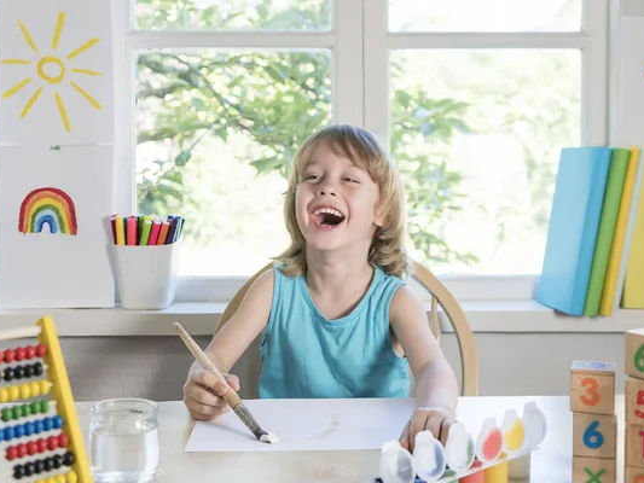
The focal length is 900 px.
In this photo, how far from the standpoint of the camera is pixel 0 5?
1.92m

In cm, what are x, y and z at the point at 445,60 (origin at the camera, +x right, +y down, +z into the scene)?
(29, -42, 210)

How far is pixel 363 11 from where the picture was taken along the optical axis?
80.4 inches

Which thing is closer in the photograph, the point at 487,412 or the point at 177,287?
the point at 487,412

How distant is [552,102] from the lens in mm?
2125

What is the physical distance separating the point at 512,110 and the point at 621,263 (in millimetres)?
454

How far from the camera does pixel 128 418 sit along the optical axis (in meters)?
0.97

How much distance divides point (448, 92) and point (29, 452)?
1473 mm

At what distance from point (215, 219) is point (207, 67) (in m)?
0.35

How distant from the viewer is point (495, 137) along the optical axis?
212cm

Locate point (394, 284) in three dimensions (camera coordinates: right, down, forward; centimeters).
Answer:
(13, 8, 160)

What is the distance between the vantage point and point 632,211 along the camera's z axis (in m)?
1.88

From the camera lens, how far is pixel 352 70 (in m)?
2.05

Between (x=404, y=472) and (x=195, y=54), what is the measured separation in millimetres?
1466

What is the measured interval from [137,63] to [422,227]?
0.77 metres

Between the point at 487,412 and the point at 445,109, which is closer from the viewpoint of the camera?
the point at 487,412

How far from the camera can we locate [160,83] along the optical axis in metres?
2.06

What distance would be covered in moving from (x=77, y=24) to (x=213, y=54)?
311 millimetres

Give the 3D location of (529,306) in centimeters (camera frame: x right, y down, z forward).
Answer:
(47, 15, 203)

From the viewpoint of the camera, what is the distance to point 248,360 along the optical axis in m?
1.75

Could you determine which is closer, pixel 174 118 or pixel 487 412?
pixel 487 412
